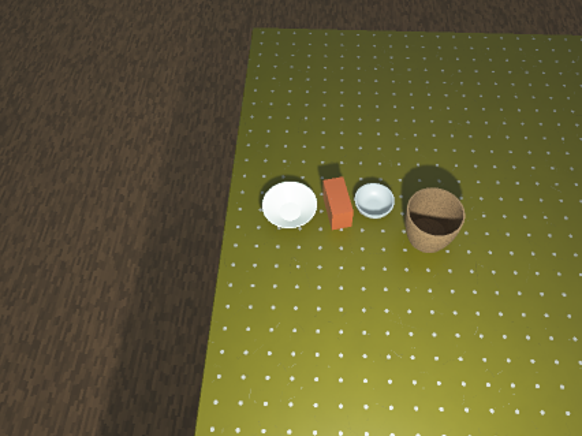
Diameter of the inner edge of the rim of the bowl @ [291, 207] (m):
0.107
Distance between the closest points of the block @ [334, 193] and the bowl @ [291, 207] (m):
0.019
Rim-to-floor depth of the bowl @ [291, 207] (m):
0.028
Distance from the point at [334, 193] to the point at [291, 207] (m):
0.103
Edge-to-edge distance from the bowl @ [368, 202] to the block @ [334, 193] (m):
0.015
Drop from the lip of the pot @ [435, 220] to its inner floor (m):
0.087
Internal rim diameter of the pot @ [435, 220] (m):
0.101
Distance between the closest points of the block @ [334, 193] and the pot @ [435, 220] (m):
0.099
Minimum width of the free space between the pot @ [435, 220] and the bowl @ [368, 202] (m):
0.035
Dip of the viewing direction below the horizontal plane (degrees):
60
